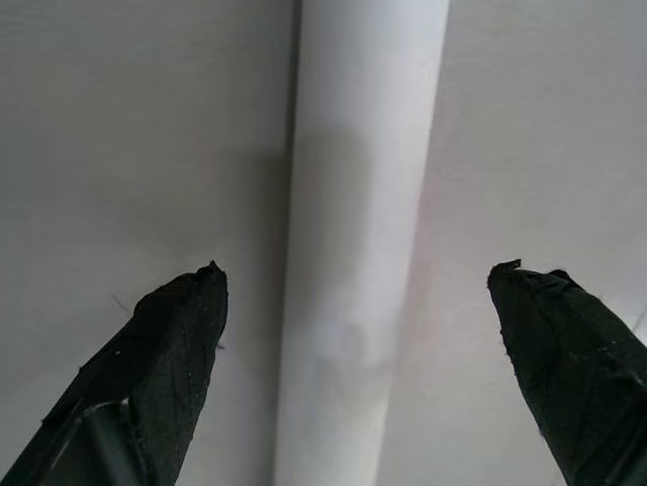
**Question:** How far do you reckon the spot at pixel (234, 29) is from the white tube located at (358, 233) in cm? Roughly is fine.
**Answer:** 6

**Question:** please estimate depth for the white tube located at (358, 233)
In cm, please. Roughly is fine.
**Answer:** 12

**Question:** Is the spot at pixel (166, 416) set back farther from the camera than the spot at pixel (234, 29)?
**Answer:** No.

